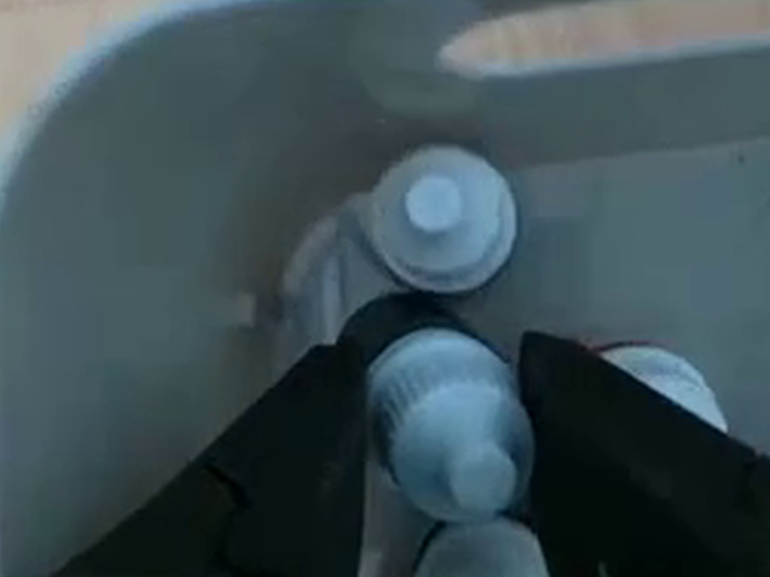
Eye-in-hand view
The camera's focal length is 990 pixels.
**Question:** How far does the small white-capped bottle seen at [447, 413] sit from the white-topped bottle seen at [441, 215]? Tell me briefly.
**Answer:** Approximately 2.6 centimeters.

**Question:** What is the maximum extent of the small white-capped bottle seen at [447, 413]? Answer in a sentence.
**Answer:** That's around 1.8 centimeters.

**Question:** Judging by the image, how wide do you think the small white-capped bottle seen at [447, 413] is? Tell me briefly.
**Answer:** Close to 1.3 centimeters.

